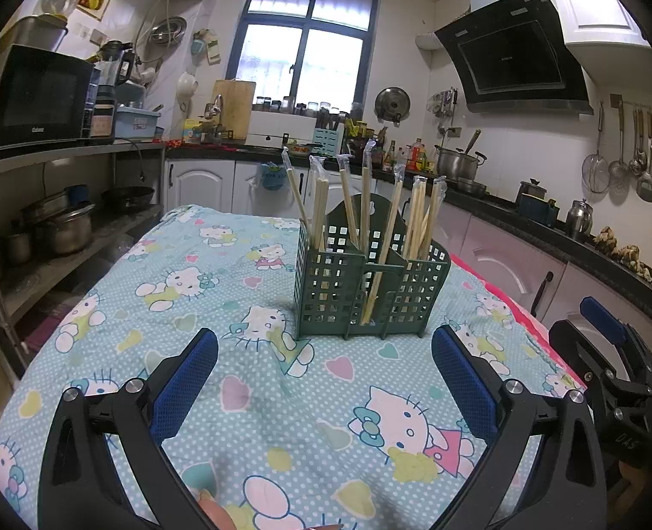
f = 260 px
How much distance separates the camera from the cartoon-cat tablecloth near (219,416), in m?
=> The cartoon-cat tablecloth near (219,416) sits about 0.176 m away.
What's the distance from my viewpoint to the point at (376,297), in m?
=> It's about 0.302 m away.
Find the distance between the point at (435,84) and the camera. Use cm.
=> Around 168.0 cm.
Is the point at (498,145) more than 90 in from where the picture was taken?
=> No.
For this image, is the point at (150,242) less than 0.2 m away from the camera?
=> No.
